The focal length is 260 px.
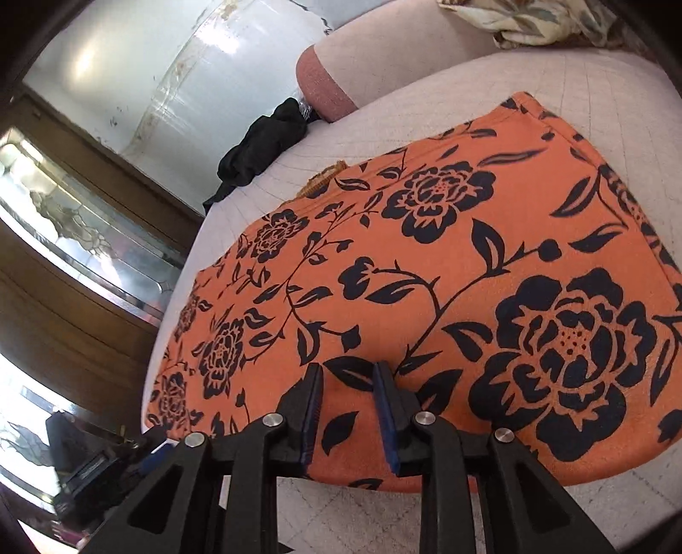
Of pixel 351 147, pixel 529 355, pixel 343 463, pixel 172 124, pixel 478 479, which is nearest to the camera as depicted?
pixel 478 479

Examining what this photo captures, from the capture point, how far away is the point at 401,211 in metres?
0.165

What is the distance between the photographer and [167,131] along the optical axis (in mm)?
782

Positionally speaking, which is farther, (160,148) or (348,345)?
(160,148)

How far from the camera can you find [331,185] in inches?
9.78

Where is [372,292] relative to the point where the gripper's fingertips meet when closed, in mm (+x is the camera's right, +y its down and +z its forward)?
(13, -38, 13)

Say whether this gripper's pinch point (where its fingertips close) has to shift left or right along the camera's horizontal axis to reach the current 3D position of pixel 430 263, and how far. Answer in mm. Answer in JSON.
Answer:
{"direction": "right", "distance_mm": 43}

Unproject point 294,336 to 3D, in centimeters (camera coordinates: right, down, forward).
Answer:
(-3.2, 2.6, 16.3)

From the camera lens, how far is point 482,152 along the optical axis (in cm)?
14.6

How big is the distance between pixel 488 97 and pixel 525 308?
0.299 metres

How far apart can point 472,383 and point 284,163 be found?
55.2 centimetres

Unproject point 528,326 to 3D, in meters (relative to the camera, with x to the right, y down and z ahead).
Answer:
(0.073, 0.012, 0.085)

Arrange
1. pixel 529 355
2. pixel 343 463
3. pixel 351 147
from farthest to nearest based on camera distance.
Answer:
pixel 351 147, pixel 343 463, pixel 529 355

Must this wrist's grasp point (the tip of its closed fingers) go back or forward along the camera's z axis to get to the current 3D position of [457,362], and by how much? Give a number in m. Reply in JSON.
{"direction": "back", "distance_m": 0.032}

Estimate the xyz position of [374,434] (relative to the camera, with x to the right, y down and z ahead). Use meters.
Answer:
(0.013, 0.062, 0.106)

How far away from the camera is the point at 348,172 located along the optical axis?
0.242 meters

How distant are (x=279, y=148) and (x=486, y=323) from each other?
24.05 inches

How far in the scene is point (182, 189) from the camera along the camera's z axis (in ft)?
3.426

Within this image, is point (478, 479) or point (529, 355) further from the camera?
point (529, 355)

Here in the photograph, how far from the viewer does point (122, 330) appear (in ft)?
2.362

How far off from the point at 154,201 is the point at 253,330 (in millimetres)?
1179

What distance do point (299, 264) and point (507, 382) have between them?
16.7 centimetres

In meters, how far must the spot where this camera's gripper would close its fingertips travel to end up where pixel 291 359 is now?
0.043

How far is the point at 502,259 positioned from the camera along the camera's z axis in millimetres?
104

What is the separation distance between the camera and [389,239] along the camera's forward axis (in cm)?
15.7

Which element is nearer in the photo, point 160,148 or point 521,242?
point 521,242

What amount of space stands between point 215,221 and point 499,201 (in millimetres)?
675
